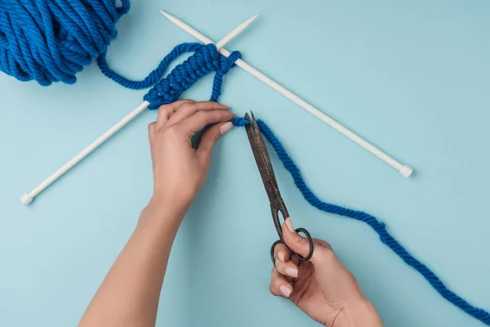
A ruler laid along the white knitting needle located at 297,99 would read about 36 cm.
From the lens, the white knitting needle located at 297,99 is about 85 cm away.
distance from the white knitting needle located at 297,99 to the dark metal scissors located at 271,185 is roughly 13 cm
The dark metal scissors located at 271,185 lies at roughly 78 cm from the camera.
